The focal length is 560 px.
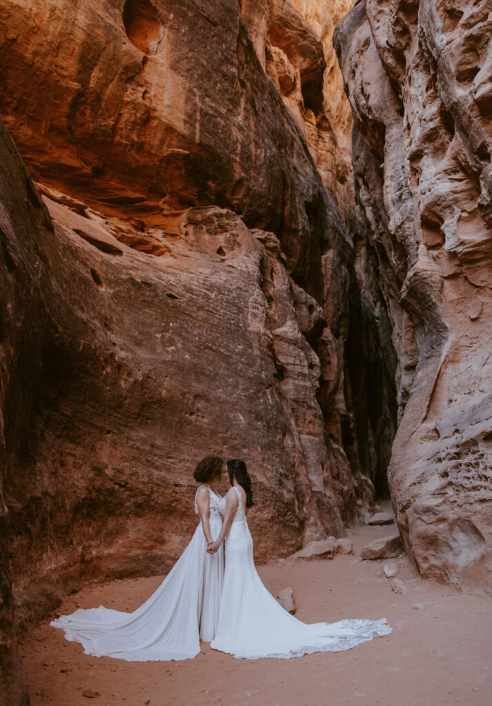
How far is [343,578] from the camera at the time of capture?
7.13 metres

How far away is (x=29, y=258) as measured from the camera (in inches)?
223

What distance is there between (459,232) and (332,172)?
17.2 meters

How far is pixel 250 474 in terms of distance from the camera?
8.12 metres

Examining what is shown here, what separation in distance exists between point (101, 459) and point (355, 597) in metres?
3.29

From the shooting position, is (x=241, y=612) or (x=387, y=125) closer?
(x=241, y=612)

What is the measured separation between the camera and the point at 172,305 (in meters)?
8.81

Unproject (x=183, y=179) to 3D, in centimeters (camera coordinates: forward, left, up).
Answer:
(1153, 130, 359)

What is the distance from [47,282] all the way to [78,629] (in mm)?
3554

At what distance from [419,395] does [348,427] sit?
9.04 meters

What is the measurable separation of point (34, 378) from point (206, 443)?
2.91 metres

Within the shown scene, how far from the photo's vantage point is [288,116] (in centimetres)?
1555

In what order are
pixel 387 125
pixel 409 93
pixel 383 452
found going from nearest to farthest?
pixel 409 93, pixel 387 125, pixel 383 452

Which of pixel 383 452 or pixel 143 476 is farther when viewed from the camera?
pixel 383 452

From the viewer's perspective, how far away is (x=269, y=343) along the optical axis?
33.6ft

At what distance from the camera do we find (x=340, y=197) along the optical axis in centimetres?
2511

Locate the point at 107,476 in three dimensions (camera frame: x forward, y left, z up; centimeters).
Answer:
(660, 164, -146)

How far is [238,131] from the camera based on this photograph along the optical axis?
1201 cm

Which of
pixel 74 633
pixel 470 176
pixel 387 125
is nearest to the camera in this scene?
pixel 74 633

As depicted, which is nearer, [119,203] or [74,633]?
[74,633]

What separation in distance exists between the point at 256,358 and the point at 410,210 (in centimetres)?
440

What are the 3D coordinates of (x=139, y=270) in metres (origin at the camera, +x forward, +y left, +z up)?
(8.77, 1.68, 1.30)

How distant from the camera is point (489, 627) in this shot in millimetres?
4301
